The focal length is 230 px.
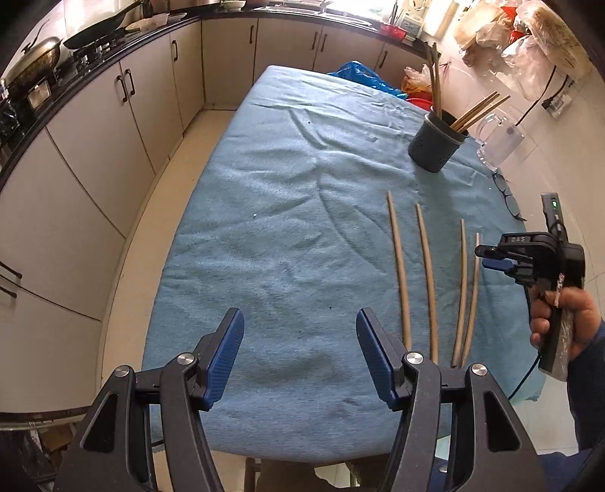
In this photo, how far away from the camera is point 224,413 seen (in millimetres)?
159

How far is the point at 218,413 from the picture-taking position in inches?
6.22

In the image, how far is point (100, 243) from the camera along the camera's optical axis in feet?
2.186

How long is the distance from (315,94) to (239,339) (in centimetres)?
47.4

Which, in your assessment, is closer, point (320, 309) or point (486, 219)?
point (320, 309)

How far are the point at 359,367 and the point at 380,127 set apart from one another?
40.8 centimetres

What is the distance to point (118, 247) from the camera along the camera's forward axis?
2.633ft

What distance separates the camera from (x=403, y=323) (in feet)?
0.744

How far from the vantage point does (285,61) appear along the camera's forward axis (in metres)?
1.063

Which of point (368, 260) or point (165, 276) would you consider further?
point (368, 260)

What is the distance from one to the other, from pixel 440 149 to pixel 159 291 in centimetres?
43.9

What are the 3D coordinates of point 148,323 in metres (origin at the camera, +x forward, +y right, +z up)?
(0.806, -0.654, -0.301)

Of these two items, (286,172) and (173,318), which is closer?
(173,318)

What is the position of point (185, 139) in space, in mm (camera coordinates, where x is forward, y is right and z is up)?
(1243, -751, 735)

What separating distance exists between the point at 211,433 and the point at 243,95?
5.679 ft

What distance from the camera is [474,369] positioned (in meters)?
0.061

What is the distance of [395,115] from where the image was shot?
0.426 meters

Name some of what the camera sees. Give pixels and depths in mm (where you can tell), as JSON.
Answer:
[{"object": "blue cloth", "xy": [287, 212], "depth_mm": 258}, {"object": "clear glass mug", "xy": [499, 140]}, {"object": "dark utensil holder", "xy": [437, 142], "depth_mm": 302}]
